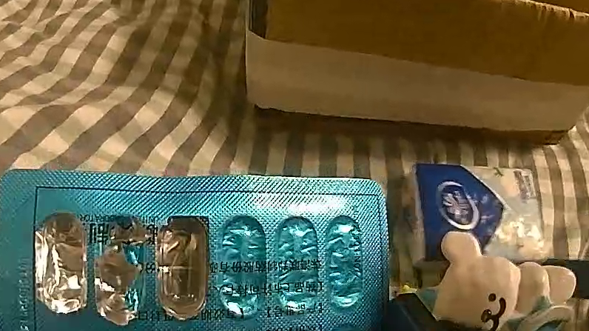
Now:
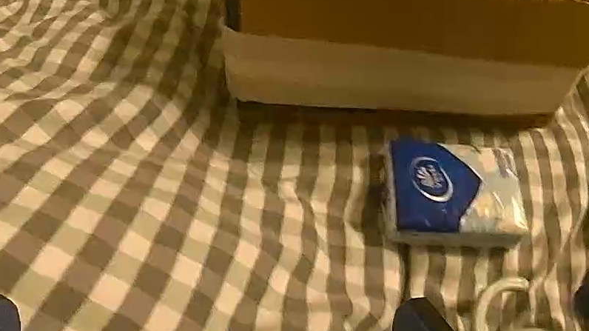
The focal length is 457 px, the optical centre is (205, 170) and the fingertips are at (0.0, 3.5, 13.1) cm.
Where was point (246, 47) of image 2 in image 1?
[269, 53]
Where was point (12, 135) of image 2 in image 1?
[29, 143]
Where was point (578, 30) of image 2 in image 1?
out of view
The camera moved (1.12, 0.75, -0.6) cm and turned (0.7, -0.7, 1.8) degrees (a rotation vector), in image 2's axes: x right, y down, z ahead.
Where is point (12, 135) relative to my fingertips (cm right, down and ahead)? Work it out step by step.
Match in image 1: (29, 143)
Lens distortion: too large to triangulate
Depth by eye ≈ 16.2 cm
Right of the camera ≈ -7.3 cm
Down from the camera ≈ -1.3 cm
From the fingertips = (right, down, depth) - fingertips = (-7.3, -1.3, 16.2) - (0.0, 3.5, 13.1) = (-7.3, -4.8, 3.1) cm
Would the fingertips close on that exact spot? no
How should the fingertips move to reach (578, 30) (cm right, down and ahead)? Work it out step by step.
Match in image 1: out of view, so can't triangulate
Depth by eye ≈ 16.6 cm
Right of the camera ≈ 19.0 cm
Down from the camera ≈ -7.1 cm
From the fingertips = (right, down, depth) - fingertips = (19.0, -7.1, 16.6) - (0.0, 3.5, 13.1) = (19.0, -10.6, 3.5) cm
Would the fingertips close on that exact spot? no
